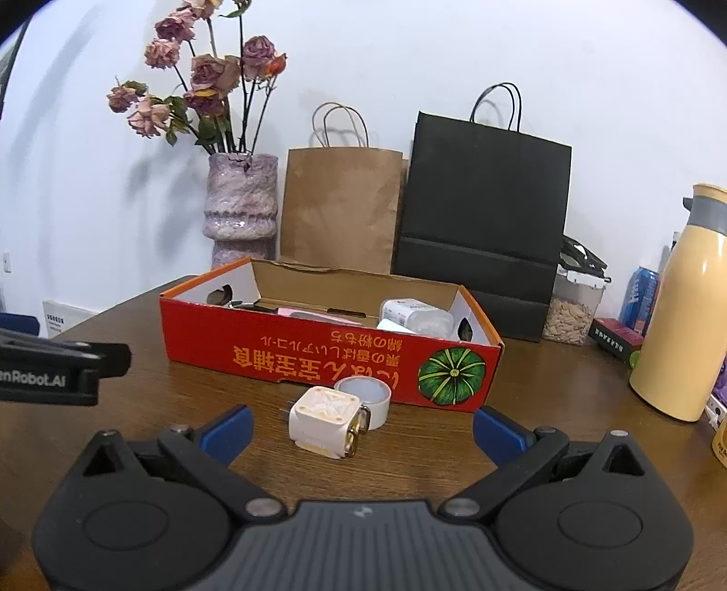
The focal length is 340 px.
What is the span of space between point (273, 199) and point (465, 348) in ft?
1.399

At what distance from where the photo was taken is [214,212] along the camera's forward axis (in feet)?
1.613

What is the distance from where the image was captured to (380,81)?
1.623 feet

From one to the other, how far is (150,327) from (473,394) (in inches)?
15.71

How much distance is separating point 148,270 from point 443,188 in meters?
0.684

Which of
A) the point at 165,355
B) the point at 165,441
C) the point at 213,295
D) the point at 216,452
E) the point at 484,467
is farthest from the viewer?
the point at 213,295

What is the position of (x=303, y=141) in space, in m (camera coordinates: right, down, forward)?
(-0.115, -0.349, 0.555)

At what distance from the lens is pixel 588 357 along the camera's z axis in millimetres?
464

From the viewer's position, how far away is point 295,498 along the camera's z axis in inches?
7.38

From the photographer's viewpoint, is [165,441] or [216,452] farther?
[216,452]

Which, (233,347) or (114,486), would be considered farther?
(233,347)

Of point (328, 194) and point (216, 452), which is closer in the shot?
point (216, 452)

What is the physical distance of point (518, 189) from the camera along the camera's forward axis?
0.437 meters

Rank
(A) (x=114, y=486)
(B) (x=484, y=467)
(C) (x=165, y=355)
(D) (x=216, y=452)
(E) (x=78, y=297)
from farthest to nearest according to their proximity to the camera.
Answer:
1. (E) (x=78, y=297)
2. (C) (x=165, y=355)
3. (B) (x=484, y=467)
4. (D) (x=216, y=452)
5. (A) (x=114, y=486)

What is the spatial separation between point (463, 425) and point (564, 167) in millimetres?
419

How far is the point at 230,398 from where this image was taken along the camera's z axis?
0.276m

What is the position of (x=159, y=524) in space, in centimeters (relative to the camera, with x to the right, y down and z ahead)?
(-3.6, 3.4, 4.4)

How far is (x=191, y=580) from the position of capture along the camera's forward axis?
0.112 feet

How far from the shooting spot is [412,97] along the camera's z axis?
19.67 inches

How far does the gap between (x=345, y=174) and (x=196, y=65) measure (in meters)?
0.306

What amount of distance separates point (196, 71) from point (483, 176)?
0.451 m

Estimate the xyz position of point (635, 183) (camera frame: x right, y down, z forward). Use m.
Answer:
(0.559, -0.299, 0.478)

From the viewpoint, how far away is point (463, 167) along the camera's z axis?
0.443 m
